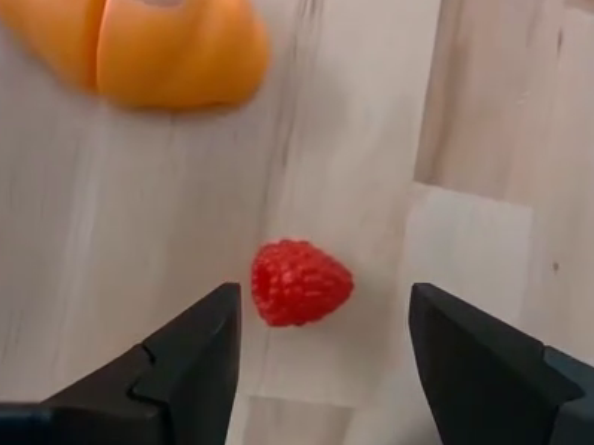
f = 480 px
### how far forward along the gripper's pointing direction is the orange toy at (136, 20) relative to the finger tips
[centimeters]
1.5 centimeters from the fingertips.

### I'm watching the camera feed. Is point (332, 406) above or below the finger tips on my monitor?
In the photo, point (332, 406) is below the finger tips.

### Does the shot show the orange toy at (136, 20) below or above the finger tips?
In the shot, the orange toy at (136, 20) is above the finger tips.

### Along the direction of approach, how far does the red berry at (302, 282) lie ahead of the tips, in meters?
0.012 meters from the fingertips.

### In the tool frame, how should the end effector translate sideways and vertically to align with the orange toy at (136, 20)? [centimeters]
It's 4.3 centimeters to the left and 6.1 centimeters up.

